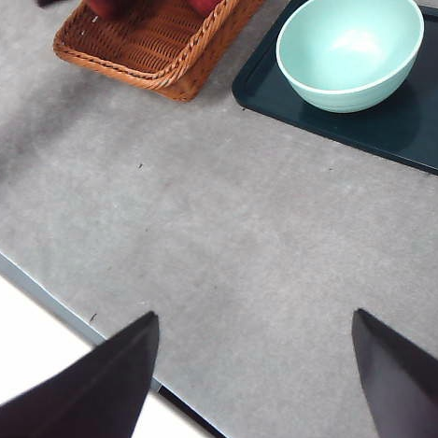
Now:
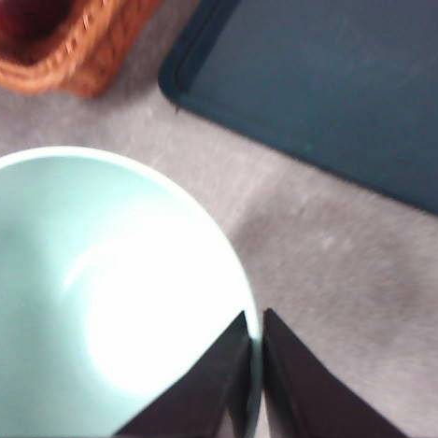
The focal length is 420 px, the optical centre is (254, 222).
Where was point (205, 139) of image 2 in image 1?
[263, 126]
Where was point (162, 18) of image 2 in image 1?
[235, 49]
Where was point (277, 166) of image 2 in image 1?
[312, 142]
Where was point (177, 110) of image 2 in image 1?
[244, 108]
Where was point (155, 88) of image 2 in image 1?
[229, 94]
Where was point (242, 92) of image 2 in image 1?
[290, 95]
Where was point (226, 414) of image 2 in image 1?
on the gripper
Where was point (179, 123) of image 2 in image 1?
[245, 117]
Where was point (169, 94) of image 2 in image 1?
[239, 97]
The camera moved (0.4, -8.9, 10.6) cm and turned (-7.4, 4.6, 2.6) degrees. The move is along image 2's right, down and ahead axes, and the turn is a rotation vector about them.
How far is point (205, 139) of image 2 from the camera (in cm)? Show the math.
Match in image 1: (263, 126)
Lens distortion: small
With the camera's turn undone = (263, 126) rotated by (7.4, -4.6, -2.6) degrees = (223, 67)
Parallax in y = 67 - 139 = -72 px
Pixels from centre = 67 - 222 = -155 px
Depth = (focal length * move down - pixels from centre * move ahead) / parallax = (420 * (-8.9) - (-155) * 10.6) / (-72) = (-3738 - (-1643)) / (-72) = -2095 / (-72) = 29.1 cm
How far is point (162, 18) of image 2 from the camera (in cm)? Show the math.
Match in image 1: (235, 49)
Lens distortion: small
With the camera's turn undone = (235, 49) rotated by (7.4, -4.6, -2.6) degrees = (189, -18)
Parallax in y = -18 - 18 = -36 px
Pixels from centre = -18 - 222 = -240 px
Depth = (focal length * move down - pixels from centre * move ahead) / parallax = (420 * (-8.9) - (-240) * 10.6) / (-36) = (-3738 - (-2544)) / (-36) = -1194 / (-36) = 33.2 cm
